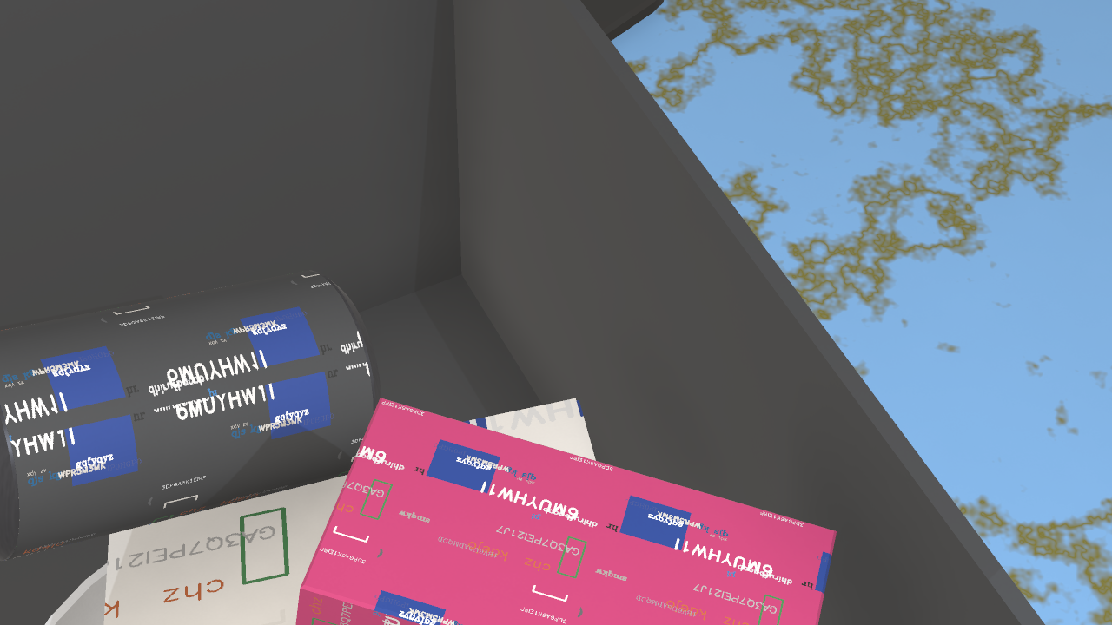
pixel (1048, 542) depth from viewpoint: 81 cm
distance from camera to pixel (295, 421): 65 cm
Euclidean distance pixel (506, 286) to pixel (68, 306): 16 cm
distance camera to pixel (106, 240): 77 cm
